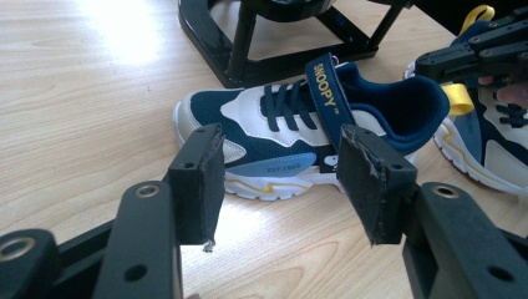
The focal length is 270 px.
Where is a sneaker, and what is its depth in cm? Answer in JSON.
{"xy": [280, 121], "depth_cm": 20.1}
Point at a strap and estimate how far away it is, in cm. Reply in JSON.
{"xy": [329, 96], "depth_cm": 18.5}
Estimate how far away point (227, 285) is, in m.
0.18
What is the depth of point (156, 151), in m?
0.23
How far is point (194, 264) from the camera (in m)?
0.18
